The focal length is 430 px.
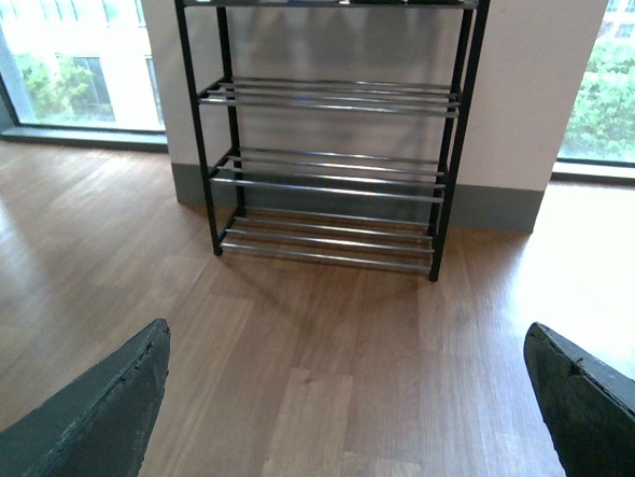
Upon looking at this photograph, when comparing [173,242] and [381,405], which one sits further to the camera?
[173,242]

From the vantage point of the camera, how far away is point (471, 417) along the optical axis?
0.658 metres

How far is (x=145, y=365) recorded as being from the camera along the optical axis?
84 millimetres

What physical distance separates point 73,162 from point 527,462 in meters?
1.563

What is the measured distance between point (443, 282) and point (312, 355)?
34.4cm

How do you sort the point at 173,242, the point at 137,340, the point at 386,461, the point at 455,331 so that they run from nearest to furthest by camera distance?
the point at 137,340 → the point at 386,461 → the point at 455,331 → the point at 173,242

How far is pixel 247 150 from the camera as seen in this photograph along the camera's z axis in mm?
1107

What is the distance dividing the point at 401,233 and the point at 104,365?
3.428 feet

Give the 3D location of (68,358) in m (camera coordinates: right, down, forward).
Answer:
(-0.451, 0.216, 0.764)

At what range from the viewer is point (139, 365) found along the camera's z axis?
0.082m

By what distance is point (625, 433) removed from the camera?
0.234 feet

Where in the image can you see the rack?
(334,94)

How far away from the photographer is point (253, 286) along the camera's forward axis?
91.3 centimetres

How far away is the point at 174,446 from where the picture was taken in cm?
62.3

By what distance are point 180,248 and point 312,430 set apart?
57.9 cm

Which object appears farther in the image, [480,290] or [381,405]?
[480,290]

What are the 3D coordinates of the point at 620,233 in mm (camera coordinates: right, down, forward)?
(759, -14, 1072)

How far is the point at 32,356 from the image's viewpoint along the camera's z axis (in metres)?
0.763
